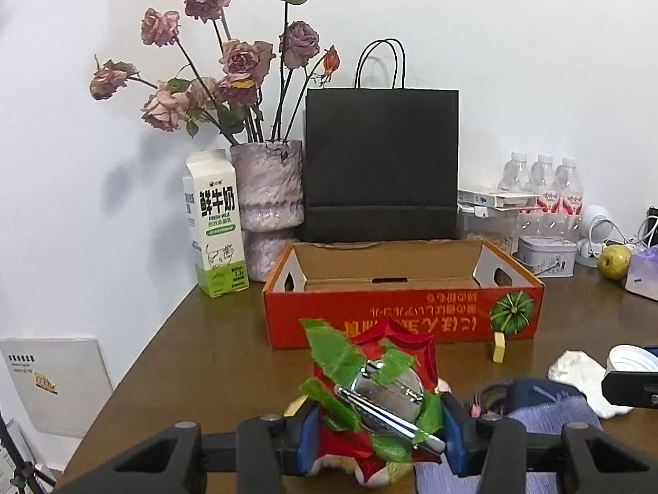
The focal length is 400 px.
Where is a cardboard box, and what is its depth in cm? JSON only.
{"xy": [345, 293], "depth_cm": 42.4}
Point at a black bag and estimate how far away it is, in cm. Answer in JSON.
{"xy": [380, 171], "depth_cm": 62.0}
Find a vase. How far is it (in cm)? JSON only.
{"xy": [268, 169], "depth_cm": 58.2}
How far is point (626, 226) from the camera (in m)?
0.825
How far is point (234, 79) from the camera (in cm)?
44.8
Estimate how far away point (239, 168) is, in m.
0.580
